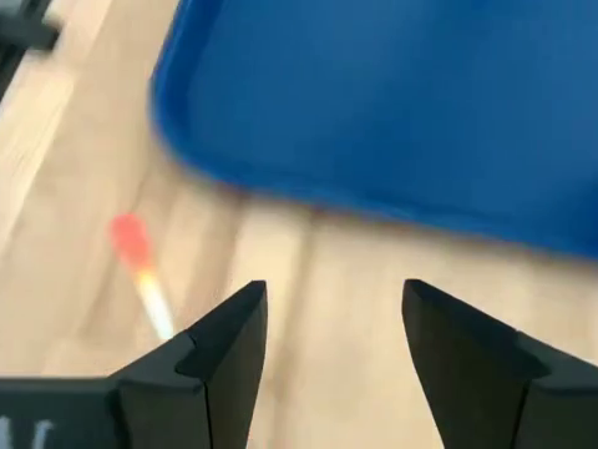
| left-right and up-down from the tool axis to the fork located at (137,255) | Left by 0.11m and down by 0.05m. |
